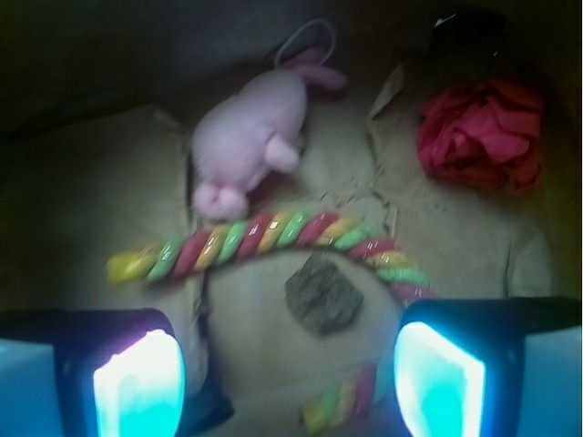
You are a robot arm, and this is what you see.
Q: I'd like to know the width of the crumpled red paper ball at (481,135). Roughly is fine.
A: ~0.05 m.
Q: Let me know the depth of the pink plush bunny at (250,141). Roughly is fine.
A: ~0.13 m.
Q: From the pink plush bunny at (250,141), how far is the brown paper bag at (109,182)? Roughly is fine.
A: ~0.08 m.
